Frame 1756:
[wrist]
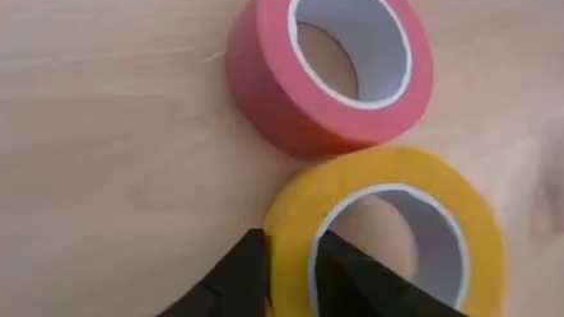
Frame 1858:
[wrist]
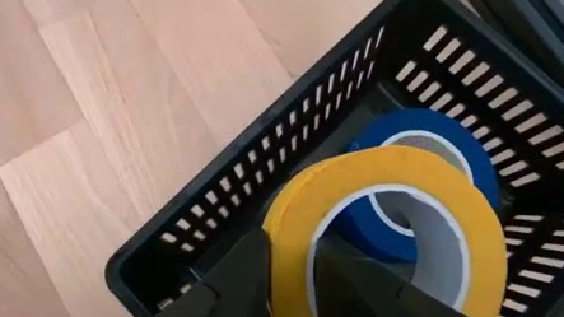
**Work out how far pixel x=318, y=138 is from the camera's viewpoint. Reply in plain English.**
Pixel x=318, y=138 lies at roughly 18.2 cm from the camera.

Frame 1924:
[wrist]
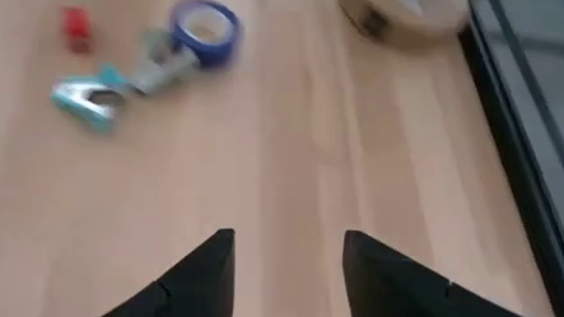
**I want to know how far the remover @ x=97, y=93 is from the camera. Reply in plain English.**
The image puts the remover @ x=97, y=93 at a depth of 30.6 cm.

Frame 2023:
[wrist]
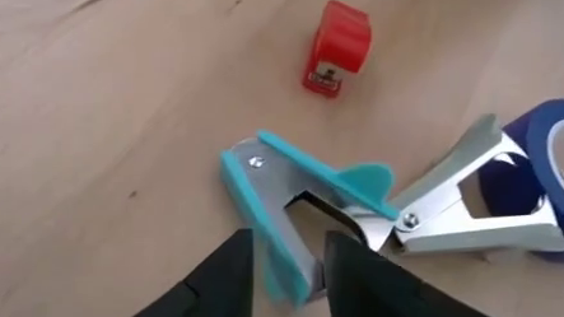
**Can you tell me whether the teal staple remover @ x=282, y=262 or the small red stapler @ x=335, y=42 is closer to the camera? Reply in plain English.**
From the camera's viewpoint, the closer of the teal staple remover @ x=282, y=262 and the small red stapler @ x=335, y=42 is the teal staple remover.

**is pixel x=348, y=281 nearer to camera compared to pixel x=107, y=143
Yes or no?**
Yes

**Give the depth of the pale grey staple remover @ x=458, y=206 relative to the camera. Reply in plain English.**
Looking through the camera, the pale grey staple remover @ x=458, y=206 is about 14.1 cm away.

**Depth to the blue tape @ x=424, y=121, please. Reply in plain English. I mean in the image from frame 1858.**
The camera sees the blue tape @ x=424, y=121 at a depth of 16.1 cm.

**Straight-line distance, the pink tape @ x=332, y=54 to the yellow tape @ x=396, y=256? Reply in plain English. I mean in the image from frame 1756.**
Straight-line distance, the pink tape @ x=332, y=54 to the yellow tape @ x=396, y=256: 7.1 cm.

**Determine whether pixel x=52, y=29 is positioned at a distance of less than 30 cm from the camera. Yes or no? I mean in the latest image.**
Yes

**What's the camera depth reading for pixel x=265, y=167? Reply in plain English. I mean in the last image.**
The distance from the camera to pixel x=265, y=167 is 13.0 cm.

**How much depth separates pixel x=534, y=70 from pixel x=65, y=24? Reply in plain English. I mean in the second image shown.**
Relative to pixel x=534, y=70, pixel x=65, y=24 is further back by 4.7 cm.

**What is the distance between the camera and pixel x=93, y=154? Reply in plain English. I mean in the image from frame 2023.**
Pixel x=93, y=154 appears at a camera distance of 12.5 cm.

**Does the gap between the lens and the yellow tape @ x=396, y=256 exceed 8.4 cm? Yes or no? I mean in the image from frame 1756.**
Yes

